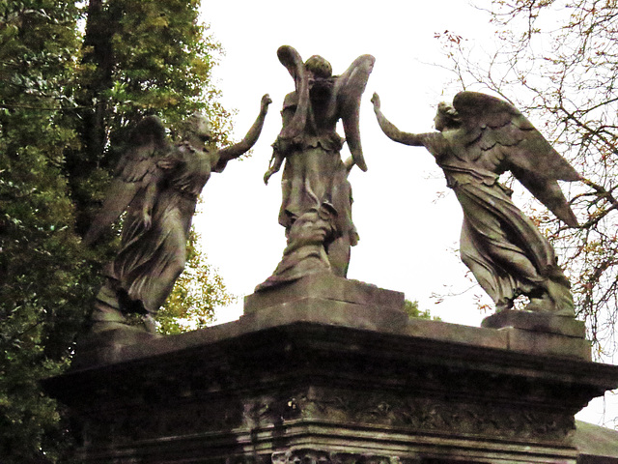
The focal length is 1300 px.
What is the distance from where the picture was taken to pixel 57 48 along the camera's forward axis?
1812 cm

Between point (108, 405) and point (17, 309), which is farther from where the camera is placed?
point (17, 309)

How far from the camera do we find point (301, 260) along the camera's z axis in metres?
9.48

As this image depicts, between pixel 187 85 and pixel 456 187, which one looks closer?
pixel 456 187

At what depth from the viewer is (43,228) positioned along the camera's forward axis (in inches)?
602

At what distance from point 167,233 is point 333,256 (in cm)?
180

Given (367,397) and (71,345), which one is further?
(71,345)

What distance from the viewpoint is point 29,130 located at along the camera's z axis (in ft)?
55.3

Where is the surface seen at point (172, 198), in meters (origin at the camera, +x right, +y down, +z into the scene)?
(-1.20, -0.29, 11.42)

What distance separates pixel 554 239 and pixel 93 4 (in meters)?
10.5

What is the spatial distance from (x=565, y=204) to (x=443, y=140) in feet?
3.82

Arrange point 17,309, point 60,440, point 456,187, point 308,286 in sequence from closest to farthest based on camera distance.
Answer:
1. point 308,286
2. point 456,187
3. point 17,309
4. point 60,440

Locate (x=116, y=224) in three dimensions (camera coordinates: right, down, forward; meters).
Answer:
(-2.96, -0.11, 19.91)

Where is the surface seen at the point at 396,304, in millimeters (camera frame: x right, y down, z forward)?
(648, 541, 9617)

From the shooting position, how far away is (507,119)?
35.3ft

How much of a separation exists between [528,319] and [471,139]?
62.6 inches

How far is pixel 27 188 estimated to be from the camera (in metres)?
14.8

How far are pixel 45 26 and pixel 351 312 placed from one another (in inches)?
429

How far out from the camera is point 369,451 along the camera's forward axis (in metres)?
9.12

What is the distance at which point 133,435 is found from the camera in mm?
10703

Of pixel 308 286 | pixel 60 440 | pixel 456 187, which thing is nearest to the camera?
pixel 308 286

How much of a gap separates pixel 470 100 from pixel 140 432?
3.86 m

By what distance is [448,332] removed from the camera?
980cm
